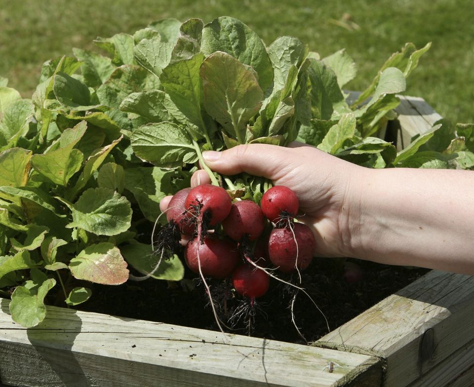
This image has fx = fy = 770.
The bunch of radishes at (242, 236) width? Answer in cm. Just the number.

11.3

